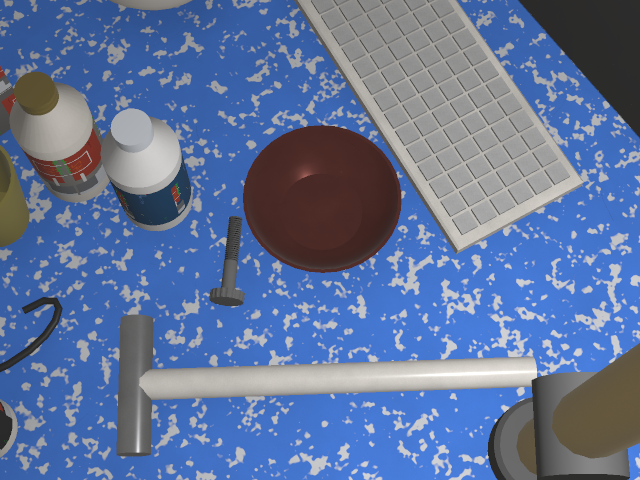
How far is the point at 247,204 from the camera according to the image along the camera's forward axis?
2.688 ft

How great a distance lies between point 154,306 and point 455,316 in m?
0.25

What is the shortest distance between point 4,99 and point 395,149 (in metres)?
0.34

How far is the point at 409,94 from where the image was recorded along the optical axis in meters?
0.88

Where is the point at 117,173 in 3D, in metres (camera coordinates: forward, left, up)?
(0.752, 0.155, 0.051)

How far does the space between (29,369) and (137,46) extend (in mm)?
310

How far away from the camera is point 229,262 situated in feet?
2.69

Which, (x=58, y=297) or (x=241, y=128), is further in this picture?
(x=241, y=128)

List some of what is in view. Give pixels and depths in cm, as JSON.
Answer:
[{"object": "keyboard", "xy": [445, 111], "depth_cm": 87.3}, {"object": "bottle", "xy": [58, 137], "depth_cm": 75.2}]

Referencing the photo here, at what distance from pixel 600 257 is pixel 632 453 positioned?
167 mm

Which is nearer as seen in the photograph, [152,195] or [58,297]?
[152,195]

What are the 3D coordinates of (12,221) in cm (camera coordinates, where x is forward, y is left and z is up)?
(80.2, 25.1, 1.5)

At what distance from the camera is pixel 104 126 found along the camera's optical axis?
2.889ft

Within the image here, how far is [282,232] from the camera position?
843 millimetres

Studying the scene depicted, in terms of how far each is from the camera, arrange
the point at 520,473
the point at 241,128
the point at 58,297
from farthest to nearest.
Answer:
the point at 241,128 → the point at 58,297 → the point at 520,473

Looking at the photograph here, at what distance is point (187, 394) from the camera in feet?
2.57

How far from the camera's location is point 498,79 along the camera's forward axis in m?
0.88

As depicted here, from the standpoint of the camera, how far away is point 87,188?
2.745 feet
